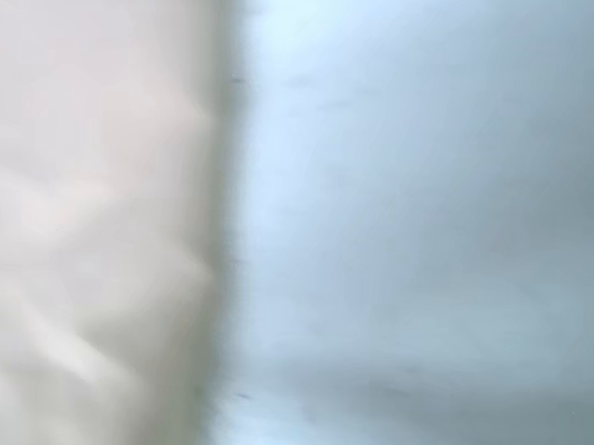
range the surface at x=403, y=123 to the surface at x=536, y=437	6cm
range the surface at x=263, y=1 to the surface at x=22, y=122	6cm
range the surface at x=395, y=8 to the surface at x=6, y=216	10cm
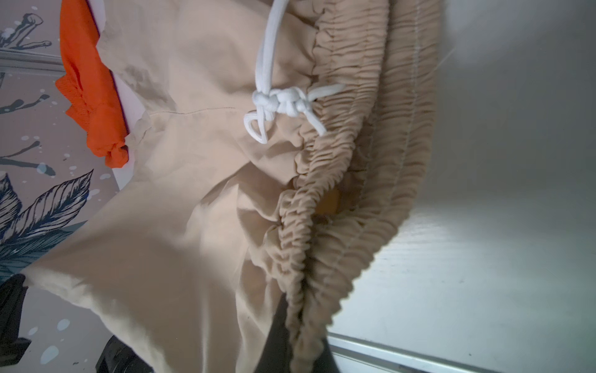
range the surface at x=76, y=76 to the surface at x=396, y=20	73cm
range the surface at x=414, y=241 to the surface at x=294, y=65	12cm
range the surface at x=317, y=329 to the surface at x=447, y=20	14cm
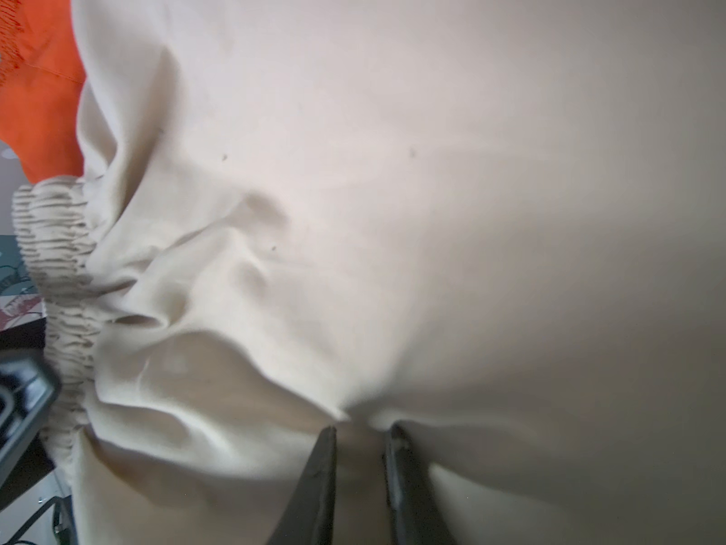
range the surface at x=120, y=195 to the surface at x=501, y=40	13cm
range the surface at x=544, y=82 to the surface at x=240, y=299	10cm
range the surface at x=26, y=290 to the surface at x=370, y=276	66cm
